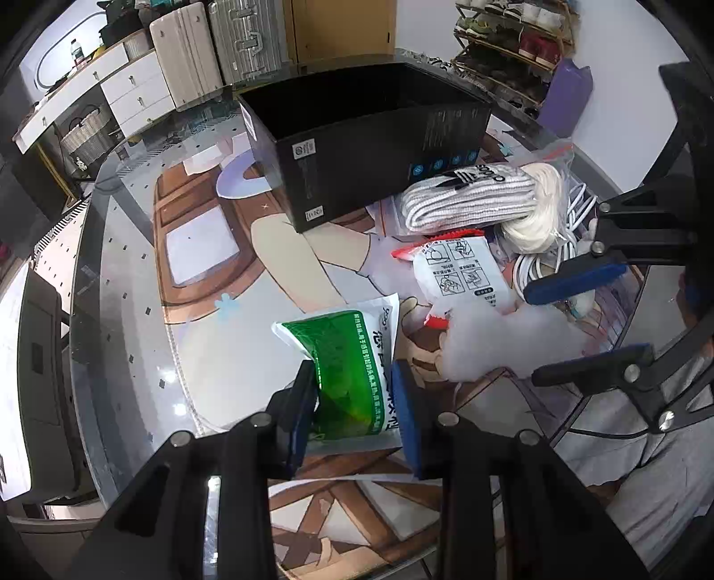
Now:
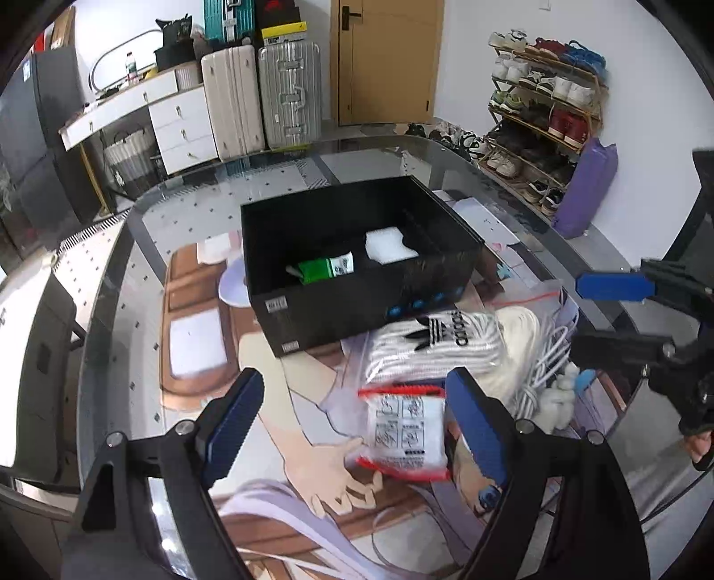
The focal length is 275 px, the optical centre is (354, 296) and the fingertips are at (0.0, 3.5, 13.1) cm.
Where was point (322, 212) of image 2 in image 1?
[322, 95]
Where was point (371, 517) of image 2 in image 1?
[448, 391]
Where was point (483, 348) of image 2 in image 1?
[520, 184]
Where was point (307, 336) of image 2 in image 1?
[332, 199]
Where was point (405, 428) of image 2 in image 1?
[463, 269]
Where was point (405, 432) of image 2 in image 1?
[465, 273]
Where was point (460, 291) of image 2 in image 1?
[473, 156]
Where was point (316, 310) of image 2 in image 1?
[344, 160]
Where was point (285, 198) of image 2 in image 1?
[283, 82]
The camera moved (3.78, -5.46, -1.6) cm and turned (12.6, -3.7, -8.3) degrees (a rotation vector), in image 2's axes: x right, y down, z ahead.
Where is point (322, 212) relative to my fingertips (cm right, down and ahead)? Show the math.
Match in image 1: (322, 95)
Lens distortion: large, but it mostly cancels out here
With the camera's turn undone = (322, 95) rotated by (-12.6, 3.7, 8.3) degrees = (364, 175)
Disparity in x = 364 - 322 = 42 px
Pixels from centre = 364 - 354 = 10 px
Depth = (focal length * move right - pixels from centre * move ahead) / disparity = (275 * 3.78 - 10 * (-1.6)) / 42 = (1039.5 - (-16)) / 42 = 1055.5 / 42 = 25.1 cm
Right of the camera: about -3.0 cm
Down from the camera: about -8.0 cm
From the fingertips = (right, down, depth) - fingertips = (-3.0, -8.0, 25.1) - (0.0, 3.5, 13.1) = (-3.0, -11.5, 12.0) cm
Is that point where the fingertips would close? no
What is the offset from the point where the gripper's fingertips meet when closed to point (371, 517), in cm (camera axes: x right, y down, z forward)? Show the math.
Match in image 1: (448, 391)
Lens distortion: large, but it mostly cancels out here
With the camera's turn undone = (448, 391) rotated by (-12.6, 3.7, 8.3) degrees = (459, 486)
Disparity in x = 459 - 371 = 88 px
Pixels from centre = 459 - 354 = 105 px
Depth = (focal length * move right - pixels from centre * move ahead) / disparity = (275 * 3.78 - 105 * (-1.6)) / 88 = (1039.5 - (-168)) / 88 = 1207.5 / 88 = 13.7 cm
Right of the camera: about 1.1 cm
Down from the camera: about 14.5 cm
From the fingertips = (right, down, depth) - fingertips = (1.1, 14.5, 13.7) - (0.0, 3.5, 13.1) = (1.1, 11.0, 0.6) cm
Is that point where the fingertips would close? no
